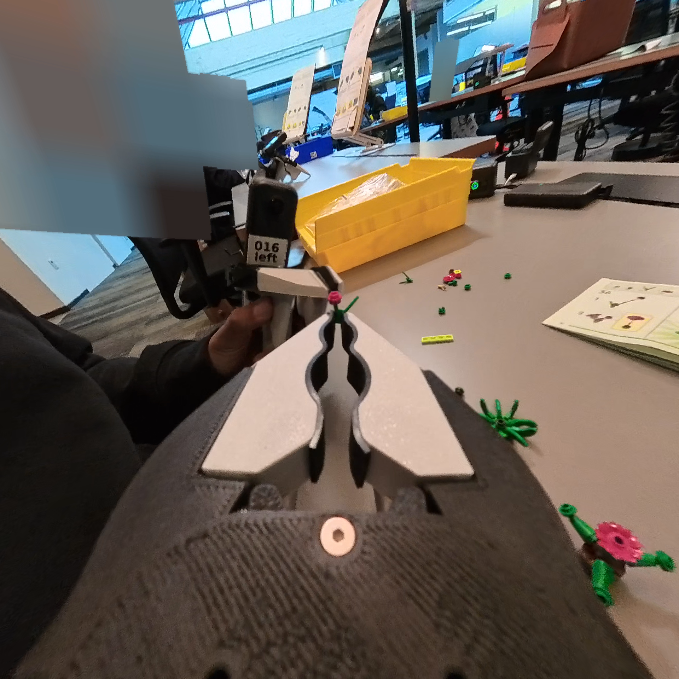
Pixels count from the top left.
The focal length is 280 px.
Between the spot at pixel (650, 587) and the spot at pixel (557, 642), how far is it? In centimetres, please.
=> About 17.0 centimetres apart.
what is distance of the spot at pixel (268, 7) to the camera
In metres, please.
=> The depth is 4.606 metres.
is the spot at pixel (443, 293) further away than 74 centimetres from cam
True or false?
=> false
